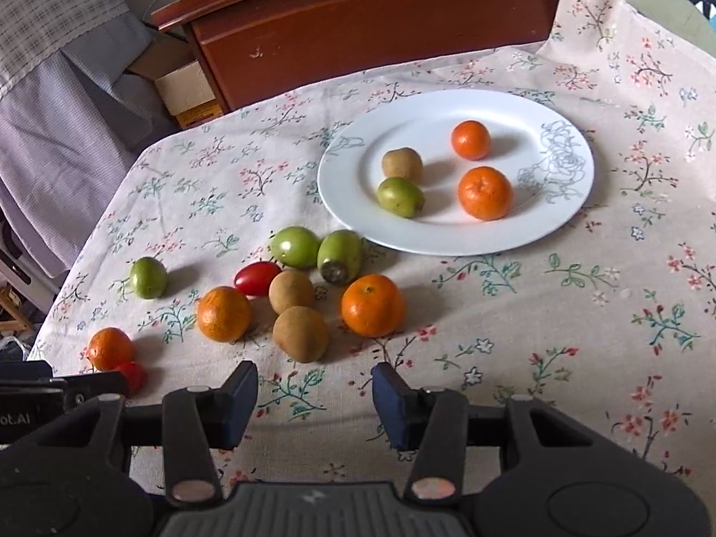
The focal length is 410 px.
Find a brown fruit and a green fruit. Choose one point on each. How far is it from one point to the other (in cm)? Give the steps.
Brown fruit: pixel (301, 336), depth ≈ 20.1 cm
Green fruit: pixel (340, 254), depth ≈ 22.9 cm
Difference in the image plane ≈ 4.7 cm
Depth difference = 22.9 − 20.1 = 2.8 cm
Total distance = √(difference in the image plane² + depth difference²) = √(4.7² + 2.8²) = 5.5 cm
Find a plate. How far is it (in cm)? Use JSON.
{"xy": [538, 148], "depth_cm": 26.1}
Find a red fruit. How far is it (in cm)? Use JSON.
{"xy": [252, 281], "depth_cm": 24.8}
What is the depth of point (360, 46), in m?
0.396
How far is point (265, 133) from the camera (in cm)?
40.7
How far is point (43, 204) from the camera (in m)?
0.587
